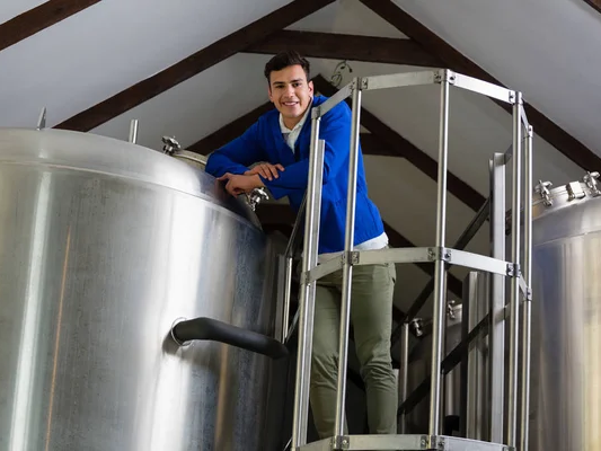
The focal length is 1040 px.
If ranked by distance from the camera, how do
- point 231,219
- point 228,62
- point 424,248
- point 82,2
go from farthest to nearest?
1. point 228,62
2. point 82,2
3. point 231,219
4. point 424,248

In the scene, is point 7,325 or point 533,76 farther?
point 533,76

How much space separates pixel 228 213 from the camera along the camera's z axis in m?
3.86

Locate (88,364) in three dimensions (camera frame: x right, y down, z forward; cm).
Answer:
(-69, 45, 336)

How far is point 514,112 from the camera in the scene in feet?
11.4

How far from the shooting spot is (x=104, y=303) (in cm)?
343

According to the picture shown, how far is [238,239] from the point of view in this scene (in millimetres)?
3889

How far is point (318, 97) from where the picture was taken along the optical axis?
3.91 m

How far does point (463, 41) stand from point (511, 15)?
674mm

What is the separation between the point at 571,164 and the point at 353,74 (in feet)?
6.10

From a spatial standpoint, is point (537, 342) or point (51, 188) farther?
point (537, 342)

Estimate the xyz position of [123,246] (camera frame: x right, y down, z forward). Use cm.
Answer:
(-60, 7, 351)

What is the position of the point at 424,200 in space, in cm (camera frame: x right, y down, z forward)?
(106, -22, 887)

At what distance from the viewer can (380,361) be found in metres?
3.61

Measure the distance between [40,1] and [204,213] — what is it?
2550 mm

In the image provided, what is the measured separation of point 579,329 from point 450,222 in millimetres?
4818

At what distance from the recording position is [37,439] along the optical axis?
3.24 metres

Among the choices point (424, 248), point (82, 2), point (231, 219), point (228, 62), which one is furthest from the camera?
point (228, 62)

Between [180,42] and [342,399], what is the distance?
430 centimetres

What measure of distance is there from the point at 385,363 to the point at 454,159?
458 centimetres

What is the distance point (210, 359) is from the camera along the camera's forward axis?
12.1ft

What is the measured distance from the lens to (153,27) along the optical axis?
21.3ft
